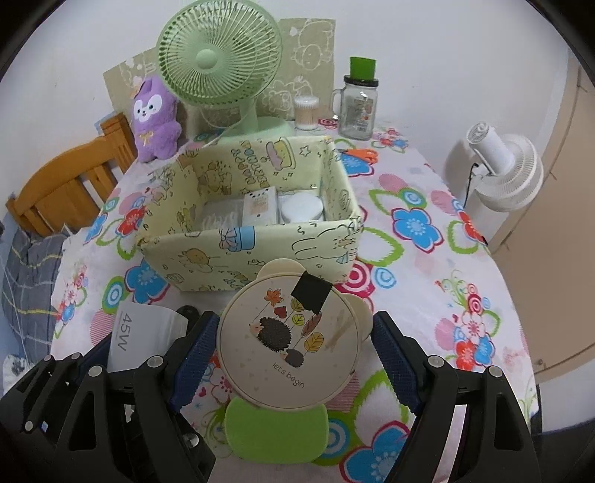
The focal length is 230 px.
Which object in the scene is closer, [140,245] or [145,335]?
[145,335]

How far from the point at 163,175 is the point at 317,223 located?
40.9 centimetres

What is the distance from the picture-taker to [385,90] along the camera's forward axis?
1.515ft

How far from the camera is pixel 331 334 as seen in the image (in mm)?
108

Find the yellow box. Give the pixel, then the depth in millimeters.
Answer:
(253, 256), 185 millimeters

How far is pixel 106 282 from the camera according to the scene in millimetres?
255

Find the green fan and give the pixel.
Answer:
[219,55]

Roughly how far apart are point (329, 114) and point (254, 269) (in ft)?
1.669

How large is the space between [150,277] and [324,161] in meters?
0.271

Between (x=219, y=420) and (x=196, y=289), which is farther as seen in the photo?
(x=196, y=289)

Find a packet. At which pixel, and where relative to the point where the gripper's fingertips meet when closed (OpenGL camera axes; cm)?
[260,206], offset (-4.5, 9.6, -14.9)

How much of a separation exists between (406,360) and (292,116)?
60.1 cm

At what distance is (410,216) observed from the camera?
30.3cm

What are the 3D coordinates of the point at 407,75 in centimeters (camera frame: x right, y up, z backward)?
(29.8, 47.8, -41.5)

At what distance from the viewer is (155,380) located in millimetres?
60

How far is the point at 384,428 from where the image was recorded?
0.153 m

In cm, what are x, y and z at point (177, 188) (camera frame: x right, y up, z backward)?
(-14.0, 7.8, -23.8)

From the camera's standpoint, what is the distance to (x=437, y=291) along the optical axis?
0.760 ft

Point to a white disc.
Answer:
(301,208)

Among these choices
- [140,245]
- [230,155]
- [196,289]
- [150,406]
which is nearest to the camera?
[150,406]

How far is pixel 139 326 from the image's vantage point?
0.341 feet

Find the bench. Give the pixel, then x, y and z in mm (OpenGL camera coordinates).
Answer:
(427, 267), at (164, -17, -251)

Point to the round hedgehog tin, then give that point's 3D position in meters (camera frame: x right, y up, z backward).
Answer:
(290, 342), at (-0.003, -0.043, -0.107)
